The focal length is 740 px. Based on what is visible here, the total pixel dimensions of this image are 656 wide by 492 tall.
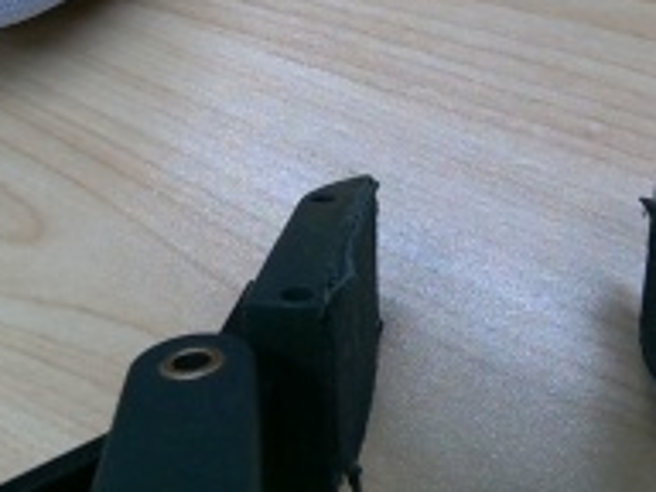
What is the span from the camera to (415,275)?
11.2 cm

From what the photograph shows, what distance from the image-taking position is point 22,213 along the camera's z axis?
12.7cm

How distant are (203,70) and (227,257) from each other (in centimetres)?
3.9

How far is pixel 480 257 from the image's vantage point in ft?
0.37

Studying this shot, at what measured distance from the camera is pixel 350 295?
0.261 ft

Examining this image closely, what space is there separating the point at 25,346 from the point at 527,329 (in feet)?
0.24

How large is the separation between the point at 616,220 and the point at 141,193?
0.08m

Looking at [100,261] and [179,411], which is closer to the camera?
[179,411]

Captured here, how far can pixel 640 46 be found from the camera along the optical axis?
12.7 cm

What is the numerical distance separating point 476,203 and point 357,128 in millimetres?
25

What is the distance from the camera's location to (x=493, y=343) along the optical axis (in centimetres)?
10.5

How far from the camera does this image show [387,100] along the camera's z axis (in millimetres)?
128

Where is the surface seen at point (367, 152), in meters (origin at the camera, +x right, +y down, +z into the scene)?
(0.007, -0.016, 0.124)

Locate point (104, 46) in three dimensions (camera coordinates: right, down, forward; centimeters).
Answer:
(-4.0, -3.7, 14.3)

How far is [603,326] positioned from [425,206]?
0.03 metres

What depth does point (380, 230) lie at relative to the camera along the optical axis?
4.60 inches

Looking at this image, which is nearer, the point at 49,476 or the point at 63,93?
the point at 49,476

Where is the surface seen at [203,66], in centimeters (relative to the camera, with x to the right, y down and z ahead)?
(-2.2, -3.2, 13.8)

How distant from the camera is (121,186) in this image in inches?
5.01

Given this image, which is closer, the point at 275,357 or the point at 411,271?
the point at 275,357

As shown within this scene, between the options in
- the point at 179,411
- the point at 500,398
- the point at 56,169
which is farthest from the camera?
the point at 56,169

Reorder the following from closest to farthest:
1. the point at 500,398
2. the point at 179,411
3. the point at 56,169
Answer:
the point at 179,411 < the point at 500,398 < the point at 56,169
